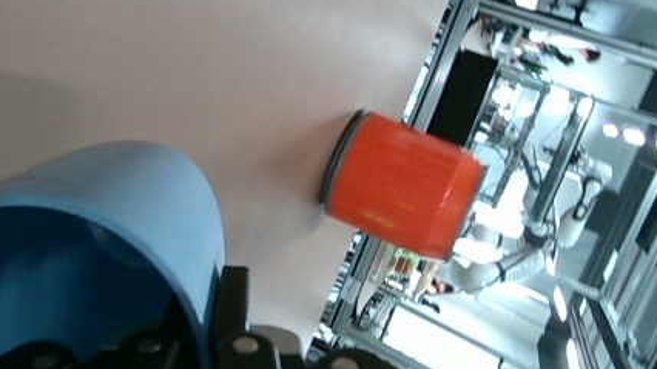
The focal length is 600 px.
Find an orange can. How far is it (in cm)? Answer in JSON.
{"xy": [401, 184], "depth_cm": 86.7}
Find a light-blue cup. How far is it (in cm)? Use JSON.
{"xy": [76, 253], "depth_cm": 20.6}
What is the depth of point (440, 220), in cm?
84.3
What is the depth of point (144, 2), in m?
0.34
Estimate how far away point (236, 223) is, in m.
0.63
